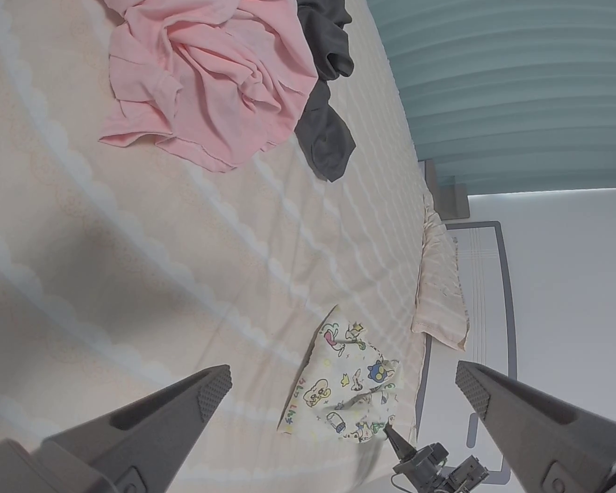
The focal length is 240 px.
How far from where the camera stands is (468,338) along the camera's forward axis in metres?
0.99

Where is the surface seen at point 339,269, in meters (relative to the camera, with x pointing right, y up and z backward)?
(0.052, -0.038, -0.403)

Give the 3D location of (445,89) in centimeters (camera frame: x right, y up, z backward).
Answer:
(74.9, 90.5, -108.3)

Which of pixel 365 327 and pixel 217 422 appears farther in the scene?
pixel 365 327

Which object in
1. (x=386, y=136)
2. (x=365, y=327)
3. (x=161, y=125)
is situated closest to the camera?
(x=161, y=125)

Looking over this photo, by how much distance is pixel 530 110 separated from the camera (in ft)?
3.02

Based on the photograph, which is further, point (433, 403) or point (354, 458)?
point (433, 403)

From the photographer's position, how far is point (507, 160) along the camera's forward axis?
4.092 ft

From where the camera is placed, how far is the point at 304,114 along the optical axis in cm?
32.0

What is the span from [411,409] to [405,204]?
851mm

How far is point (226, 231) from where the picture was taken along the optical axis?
9.25 inches

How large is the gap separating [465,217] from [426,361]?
104.2 cm

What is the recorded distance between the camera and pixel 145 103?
0.15m

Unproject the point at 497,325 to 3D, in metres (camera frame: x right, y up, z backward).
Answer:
(0.929, -0.397, -0.940)

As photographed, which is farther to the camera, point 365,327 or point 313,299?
point 365,327

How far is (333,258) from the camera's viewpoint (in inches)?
15.24

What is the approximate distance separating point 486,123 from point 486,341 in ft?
4.15

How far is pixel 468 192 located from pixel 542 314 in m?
1.09

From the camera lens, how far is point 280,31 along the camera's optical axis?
200mm

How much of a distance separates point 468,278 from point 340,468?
3.978ft

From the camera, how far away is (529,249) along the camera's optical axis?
1076 millimetres

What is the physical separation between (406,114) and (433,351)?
137.8 cm

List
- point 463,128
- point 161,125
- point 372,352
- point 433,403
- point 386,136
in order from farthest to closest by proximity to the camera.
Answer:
point 463,128 → point 433,403 → point 386,136 → point 372,352 → point 161,125
